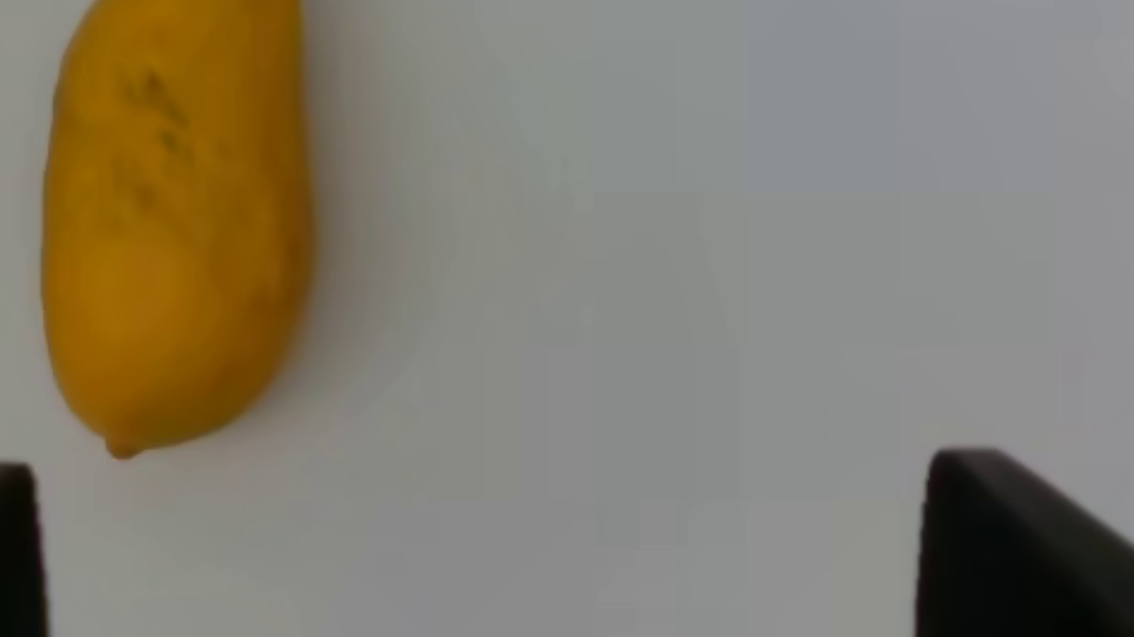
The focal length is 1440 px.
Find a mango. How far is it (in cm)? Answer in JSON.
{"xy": [181, 239], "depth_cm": 30.9}
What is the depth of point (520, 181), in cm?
36.5
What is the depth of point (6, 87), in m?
0.372
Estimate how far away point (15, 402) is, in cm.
35.1
